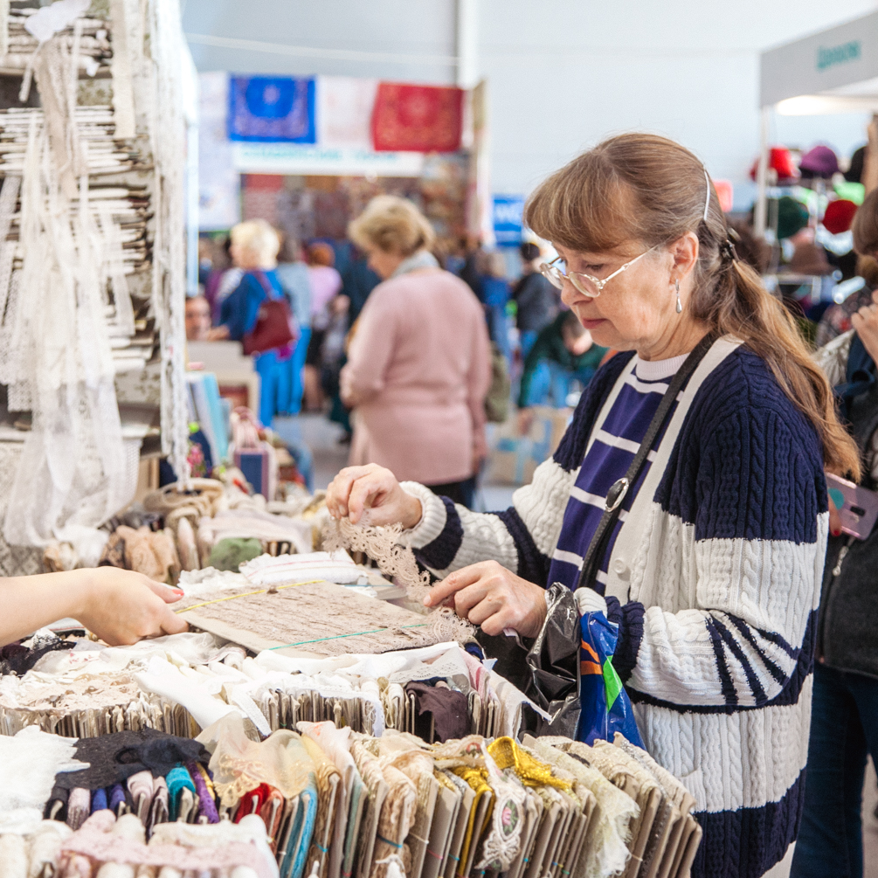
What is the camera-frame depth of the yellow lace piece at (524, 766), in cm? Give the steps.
Opposite edges: (494, 739), (565, 789)
Physical size across the line of sight ≈ 9.3 cm
Apparent size = √((565 − 494)² + (789 − 739)²) = 87 px
Focal length ≈ 1090 px
Depth = focal length × physical size / apparent size = 1090 × 9.3 / 87 = 116.5 cm
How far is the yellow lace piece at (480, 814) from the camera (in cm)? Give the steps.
Opposite edges: (463, 766), (467, 875)
Physical size across the line of sight ≈ 11.0 cm
Apparent size = √((467 − 463)² + (875 − 766)²) = 109 px
Depth = focal length × physical size / apparent size = 1090 × 11.0 / 109 = 110.0 cm
